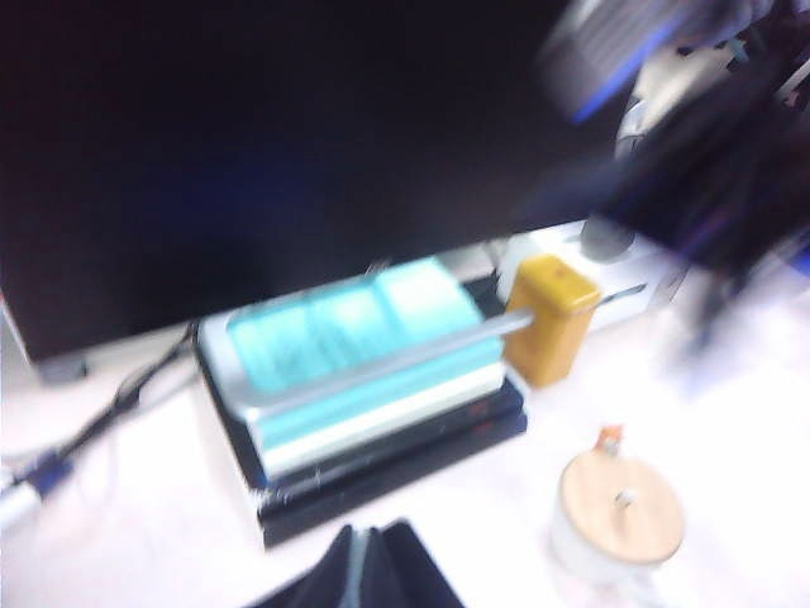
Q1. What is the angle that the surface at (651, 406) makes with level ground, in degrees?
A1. 0

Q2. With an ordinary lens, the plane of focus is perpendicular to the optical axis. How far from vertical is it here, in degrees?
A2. 42

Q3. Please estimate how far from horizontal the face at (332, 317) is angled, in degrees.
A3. 0

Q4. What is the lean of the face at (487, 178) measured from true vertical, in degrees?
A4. 1

